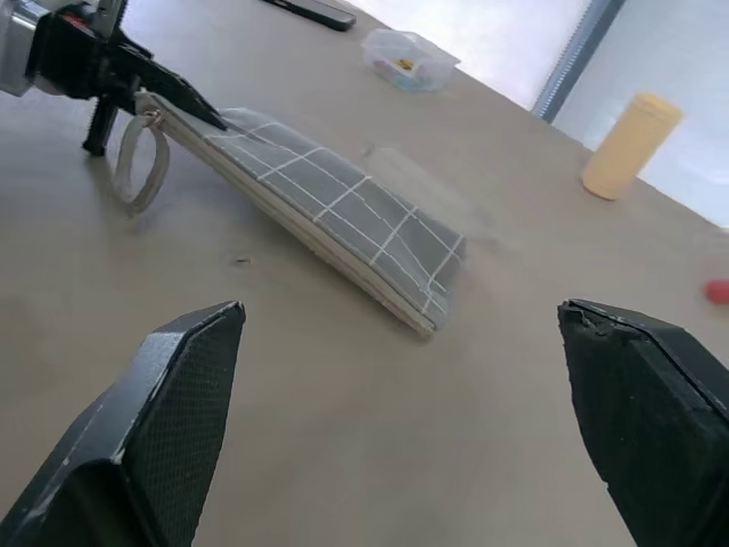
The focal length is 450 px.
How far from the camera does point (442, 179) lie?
44.4cm

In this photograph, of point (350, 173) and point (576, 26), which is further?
point (576, 26)

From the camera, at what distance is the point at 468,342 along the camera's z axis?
0.287m

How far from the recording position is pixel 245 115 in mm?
334

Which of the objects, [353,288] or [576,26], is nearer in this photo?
[353,288]

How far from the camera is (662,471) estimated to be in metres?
0.065

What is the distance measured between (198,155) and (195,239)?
5.3 centimetres

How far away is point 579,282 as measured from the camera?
37.9 centimetres

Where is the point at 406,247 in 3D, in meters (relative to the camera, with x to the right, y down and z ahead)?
(0.033, -0.017, 0.312)

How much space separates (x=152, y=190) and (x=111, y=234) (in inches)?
1.44

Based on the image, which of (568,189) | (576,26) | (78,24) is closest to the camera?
(78,24)

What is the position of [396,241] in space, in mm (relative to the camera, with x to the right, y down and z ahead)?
(26, -22, 309)

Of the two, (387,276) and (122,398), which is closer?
(122,398)

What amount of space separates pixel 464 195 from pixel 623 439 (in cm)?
37.7

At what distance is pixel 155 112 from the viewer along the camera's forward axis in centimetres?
27.3

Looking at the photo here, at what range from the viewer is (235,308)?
9.7 cm

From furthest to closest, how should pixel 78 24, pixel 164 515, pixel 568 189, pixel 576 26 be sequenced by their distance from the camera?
1. pixel 576 26
2. pixel 568 189
3. pixel 78 24
4. pixel 164 515

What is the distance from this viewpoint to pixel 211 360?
3.23 inches

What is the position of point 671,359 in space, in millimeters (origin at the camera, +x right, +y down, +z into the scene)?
(47, 13, 68)

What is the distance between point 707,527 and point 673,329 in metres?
0.029

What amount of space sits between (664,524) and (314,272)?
0.798ft

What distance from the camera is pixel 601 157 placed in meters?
0.540

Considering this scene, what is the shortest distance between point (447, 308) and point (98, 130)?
0.870 ft
